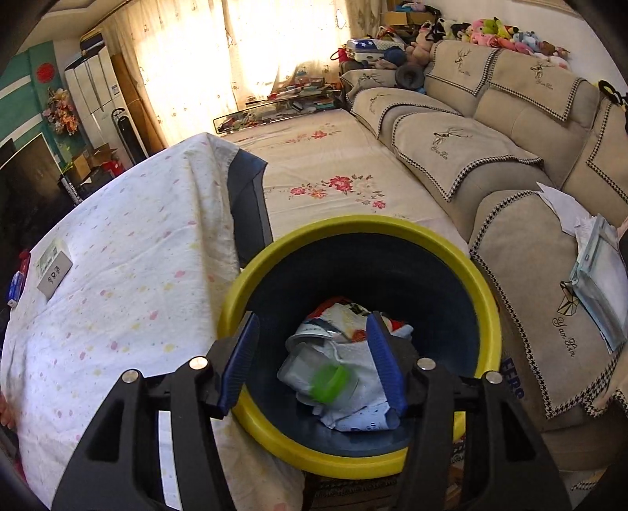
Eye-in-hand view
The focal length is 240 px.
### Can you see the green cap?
yes

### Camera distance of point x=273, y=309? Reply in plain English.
Roughly 24.8cm.

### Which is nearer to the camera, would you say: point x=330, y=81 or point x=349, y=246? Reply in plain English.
Point x=349, y=246 is closest.

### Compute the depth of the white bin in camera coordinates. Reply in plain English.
I can't answer that: there isn't a white bin in the photo.

